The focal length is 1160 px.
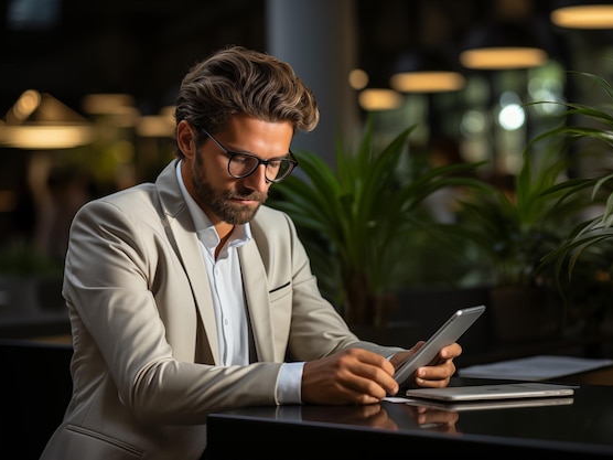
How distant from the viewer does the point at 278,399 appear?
216cm

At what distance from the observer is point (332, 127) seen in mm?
5663

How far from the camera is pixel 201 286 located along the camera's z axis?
2.52m

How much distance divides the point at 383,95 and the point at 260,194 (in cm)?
1257

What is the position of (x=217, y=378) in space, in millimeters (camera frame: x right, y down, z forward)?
(-168, 282, 2190)

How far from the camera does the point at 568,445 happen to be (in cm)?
171

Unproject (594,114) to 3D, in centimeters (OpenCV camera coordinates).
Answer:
(63, -25, 252)

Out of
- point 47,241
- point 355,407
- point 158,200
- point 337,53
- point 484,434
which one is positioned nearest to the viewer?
point 484,434

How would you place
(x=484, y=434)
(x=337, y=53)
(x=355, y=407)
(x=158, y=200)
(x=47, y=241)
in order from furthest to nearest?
(x=47, y=241) → (x=337, y=53) → (x=158, y=200) → (x=355, y=407) → (x=484, y=434)

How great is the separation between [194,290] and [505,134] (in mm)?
12892

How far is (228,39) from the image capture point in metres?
15.2

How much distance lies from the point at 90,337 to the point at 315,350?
56 centimetres

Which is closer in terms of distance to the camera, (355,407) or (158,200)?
(355,407)

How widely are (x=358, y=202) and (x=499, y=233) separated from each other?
0.83 metres

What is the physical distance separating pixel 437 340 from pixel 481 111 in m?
13.7

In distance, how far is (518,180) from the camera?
4330 mm

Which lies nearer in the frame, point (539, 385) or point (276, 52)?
point (539, 385)

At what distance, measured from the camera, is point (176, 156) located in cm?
270

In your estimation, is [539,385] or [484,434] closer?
[484,434]

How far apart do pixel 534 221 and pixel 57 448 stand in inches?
97.6

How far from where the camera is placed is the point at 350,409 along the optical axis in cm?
210

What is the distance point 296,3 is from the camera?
568cm

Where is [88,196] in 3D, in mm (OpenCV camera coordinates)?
(-2343, -356, 12460)
